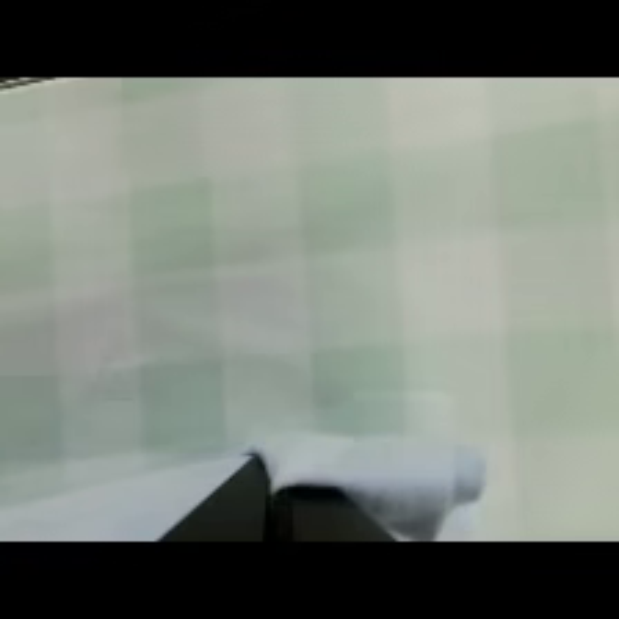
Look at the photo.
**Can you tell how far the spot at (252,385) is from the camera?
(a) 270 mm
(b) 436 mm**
(a)

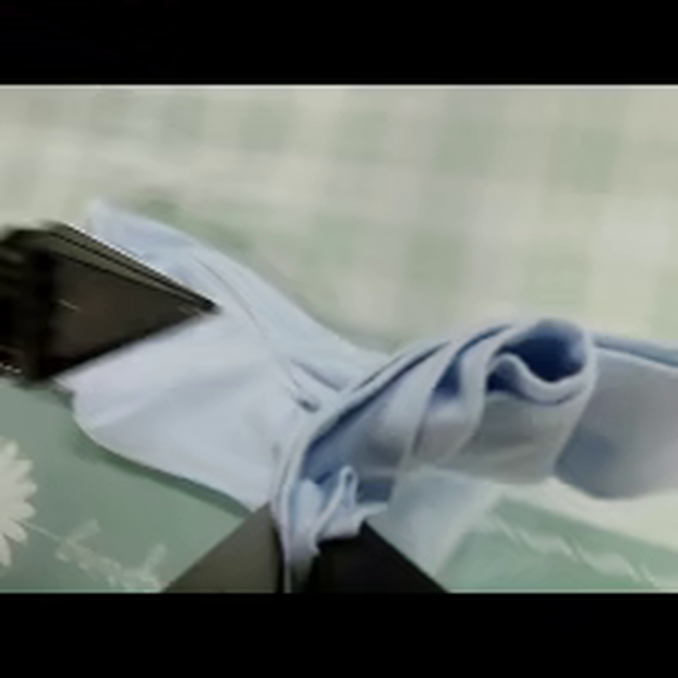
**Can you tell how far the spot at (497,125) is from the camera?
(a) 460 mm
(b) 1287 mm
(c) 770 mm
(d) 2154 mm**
(a)

